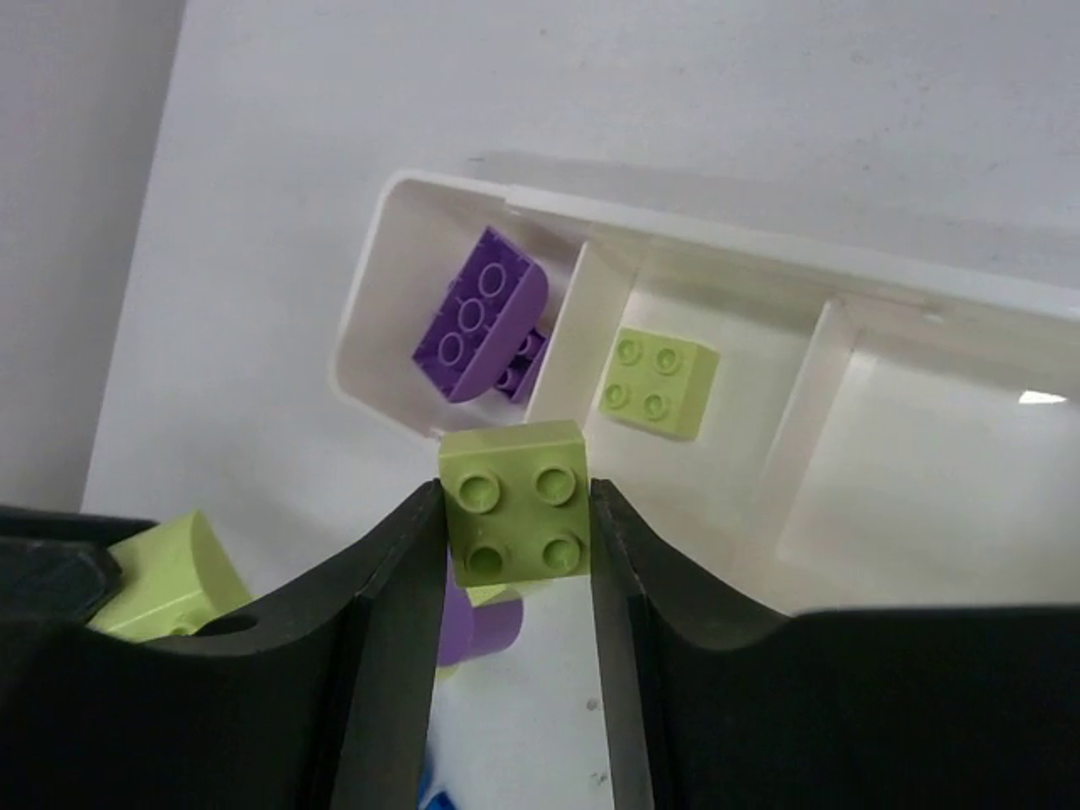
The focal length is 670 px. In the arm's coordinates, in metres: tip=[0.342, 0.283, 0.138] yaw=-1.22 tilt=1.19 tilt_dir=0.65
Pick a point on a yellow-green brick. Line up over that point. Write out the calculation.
Yellow-green brick: pixel (515, 481)
Going straight down, the gripper lands at: (519, 496)
Offset right in the picture ≈ 0.003 m
Offset up in the picture ≈ 0.003 m
Picture right, in the arm's axes = (cos(yaw), sin(yaw)) = (cos(-1.22), sin(-1.22)) = (0.344, -0.939)
Picture up, in the arm's axes = (-sin(yaw), cos(yaw)) = (0.939, 0.344)
Move = offset right · picture right + offset up · picture up = 0.003 · (0.344, -0.939) + 0.003 · (0.939, 0.344) = (0.004, -0.002) m
Target = tip + move = (0.342, 0.283) + (0.004, -0.002) = (0.346, 0.281) m
Length of the move = √(0.004² + (-0.002)²) = 0.004 m
Lined up already (within 0.02 m)? 0.004 < 0.02, so yes
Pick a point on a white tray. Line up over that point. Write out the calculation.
White tray: pixel (883, 456)
Going straight down, the gripper lands at: (519, 496)
Offset right in the picture ≈ 0.055 m
Offset up in the picture ≈ 0.015 m
Picture right, in the arm's axes = (cos(yaw), sin(yaw)) = (cos(-1.22), sin(-1.22)) = (0.344, -0.939)
Picture up, in the arm's axes = (-sin(yaw), cos(yaw)) = (0.939, 0.344)
Move = offset right · picture right + offset up · picture up = 0.055 · (0.344, -0.939) + 0.015 · (0.939, 0.344) = (0.033, -0.046) m
Target = tip + move = (0.342, 0.283) + (0.033, -0.046) = (0.375, 0.237) m
Length of the move = √(0.033² + (-0.046)²) = 0.057 m
Lined up already (within 0.02 m)? 0.057 ≥ 0.02, so no
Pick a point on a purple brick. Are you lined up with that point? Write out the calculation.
Purple brick: pixel (496, 299)
Going straight down, the gripper lands at: (519, 496)
Offset right in the picture ≈ -0.062 m
Offset up in the picture ≈ 0.082 m
Picture right, in the arm's axes = (cos(yaw), sin(yaw)) = (cos(-1.22), sin(-1.22)) = (0.344, -0.939)
Picture up, in the arm's axes = (-sin(yaw), cos(yaw)) = (0.939, 0.344)
Move = offset right · picture right + offset up · picture up = -0.062 · (0.344, -0.939) + 0.082 · (0.939, 0.344) = (0.056, 0.086) m
Target = tip + move = (0.342, 0.283) + (0.056, 0.086) = (0.398, 0.369) m
Length of the move = √(0.056² + 0.086²) = 0.103 m
Lined up (within 0.02 m)? 0.103 ≥ 0.02, so no
